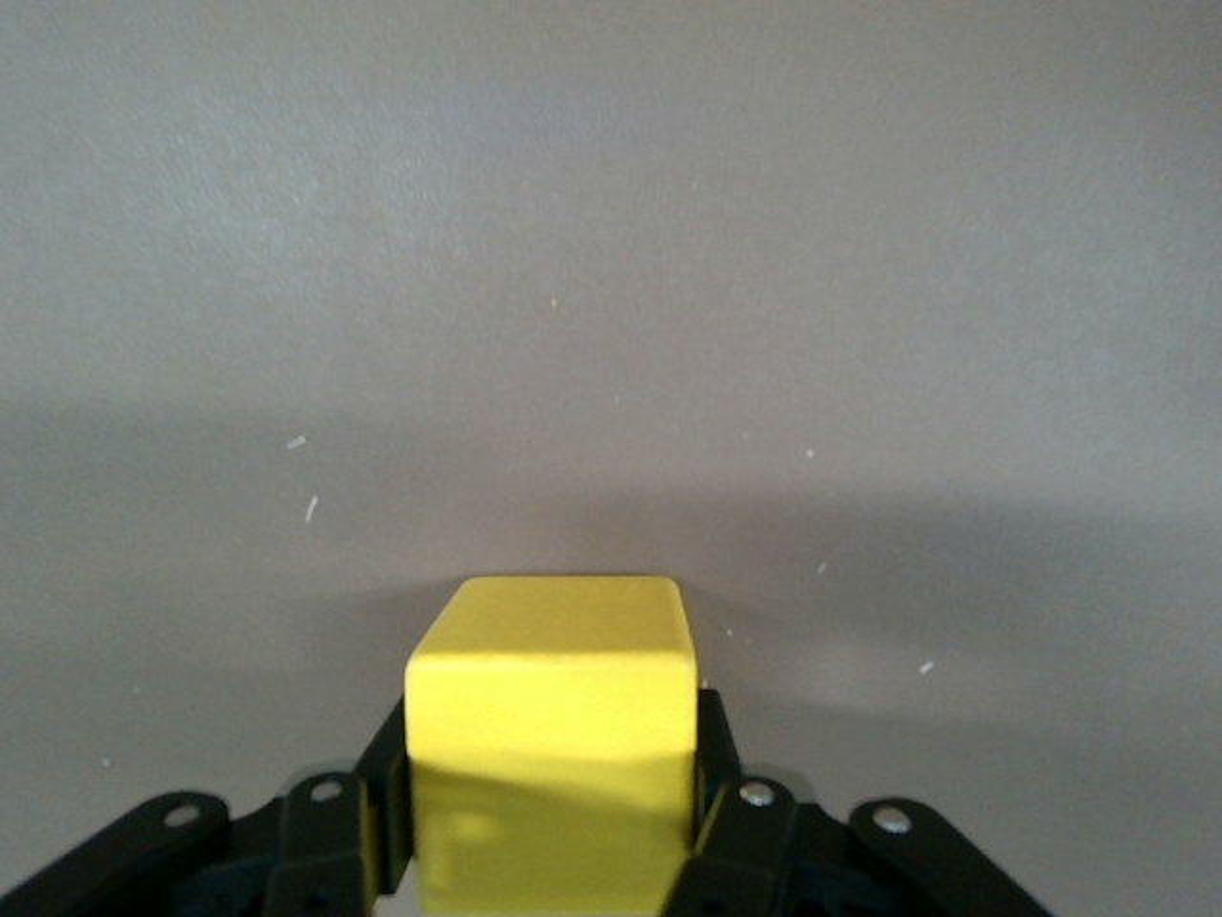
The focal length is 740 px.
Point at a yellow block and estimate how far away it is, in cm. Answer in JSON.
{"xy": [548, 682], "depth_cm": 12.5}
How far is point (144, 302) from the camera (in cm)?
16.8
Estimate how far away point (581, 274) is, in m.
0.166
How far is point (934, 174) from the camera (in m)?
0.162
